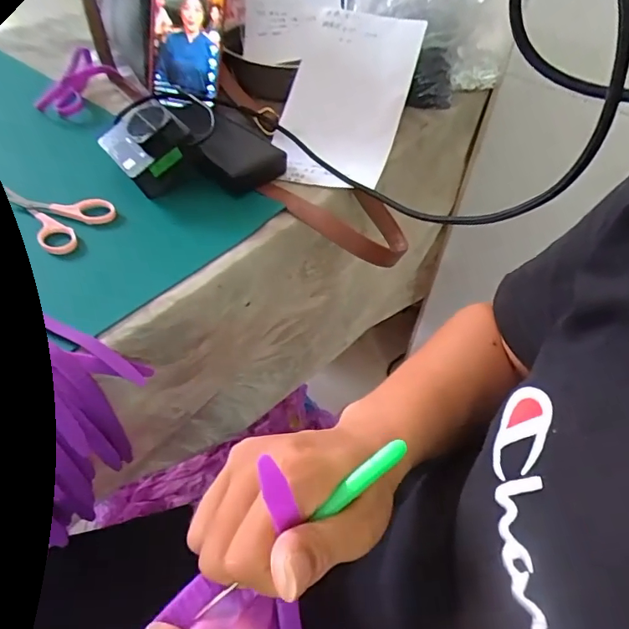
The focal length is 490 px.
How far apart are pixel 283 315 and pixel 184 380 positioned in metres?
0.146

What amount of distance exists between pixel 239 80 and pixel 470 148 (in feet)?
1.182

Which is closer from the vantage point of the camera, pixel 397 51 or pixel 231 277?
pixel 231 277

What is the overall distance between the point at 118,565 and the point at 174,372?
179 mm

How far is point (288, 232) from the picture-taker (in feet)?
1.507

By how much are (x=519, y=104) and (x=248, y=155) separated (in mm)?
420

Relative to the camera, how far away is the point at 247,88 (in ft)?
1.953

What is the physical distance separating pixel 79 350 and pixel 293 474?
21.1cm

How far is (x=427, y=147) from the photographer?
61.8 centimetres

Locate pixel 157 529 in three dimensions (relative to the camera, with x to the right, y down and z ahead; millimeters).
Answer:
(-146, 200, 452)

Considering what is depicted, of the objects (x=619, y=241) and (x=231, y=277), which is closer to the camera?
(x=619, y=241)

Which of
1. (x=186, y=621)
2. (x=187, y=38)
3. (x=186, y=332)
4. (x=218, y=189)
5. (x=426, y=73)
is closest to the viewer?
(x=186, y=621)

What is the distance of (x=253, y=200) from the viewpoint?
479mm

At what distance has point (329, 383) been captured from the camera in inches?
47.96

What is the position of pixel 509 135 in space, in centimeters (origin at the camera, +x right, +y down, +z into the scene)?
(28.6, -26.1, 71.2)

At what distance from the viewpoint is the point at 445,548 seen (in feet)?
0.916

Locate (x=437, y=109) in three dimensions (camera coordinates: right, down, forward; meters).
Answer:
(0.164, -0.272, 0.646)

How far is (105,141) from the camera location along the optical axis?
1.535 feet

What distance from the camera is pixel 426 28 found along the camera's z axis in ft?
1.878

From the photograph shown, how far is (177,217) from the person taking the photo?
1.531 ft

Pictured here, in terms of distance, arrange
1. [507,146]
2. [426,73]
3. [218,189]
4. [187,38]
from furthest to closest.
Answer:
[507,146], [426,73], [187,38], [218,189]

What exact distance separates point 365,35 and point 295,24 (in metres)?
0.105

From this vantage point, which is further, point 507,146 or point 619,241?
point 507,146
